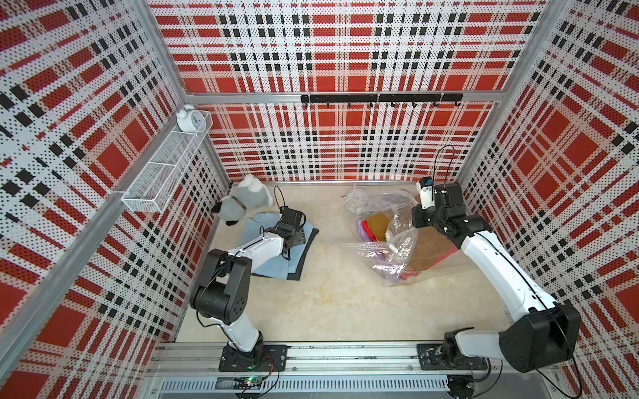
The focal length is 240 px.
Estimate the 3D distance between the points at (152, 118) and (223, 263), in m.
0.58
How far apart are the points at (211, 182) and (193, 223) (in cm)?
23.3
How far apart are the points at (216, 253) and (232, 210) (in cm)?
57.8
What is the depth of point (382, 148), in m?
1.16
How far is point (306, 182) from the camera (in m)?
1.31
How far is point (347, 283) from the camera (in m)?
0.91
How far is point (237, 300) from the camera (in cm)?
47.7
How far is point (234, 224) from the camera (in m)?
1.07
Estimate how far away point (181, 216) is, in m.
0.91
